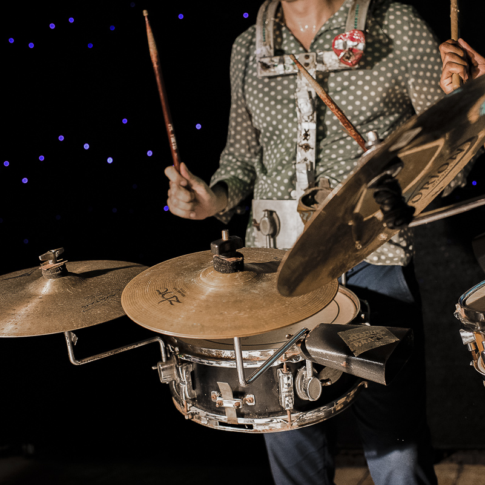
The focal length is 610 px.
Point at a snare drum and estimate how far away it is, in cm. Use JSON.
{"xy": [270, 389], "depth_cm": 94.4}
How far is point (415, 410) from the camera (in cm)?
118.8
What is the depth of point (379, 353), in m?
0.814
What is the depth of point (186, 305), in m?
0.842
